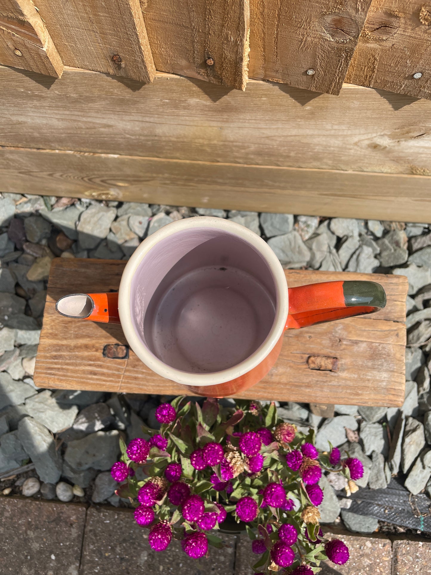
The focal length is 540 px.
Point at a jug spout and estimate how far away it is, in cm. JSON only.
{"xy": [90, 306], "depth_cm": 41.7}
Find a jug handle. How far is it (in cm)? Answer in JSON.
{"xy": [333, 302], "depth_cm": 40.2}
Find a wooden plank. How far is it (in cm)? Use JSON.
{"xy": [284, 382], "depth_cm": 54.3}
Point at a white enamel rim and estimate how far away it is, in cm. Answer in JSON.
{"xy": [225, 372], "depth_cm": 37.9}
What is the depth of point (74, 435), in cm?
69.5
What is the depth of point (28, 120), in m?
0.578
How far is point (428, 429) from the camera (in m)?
0.687
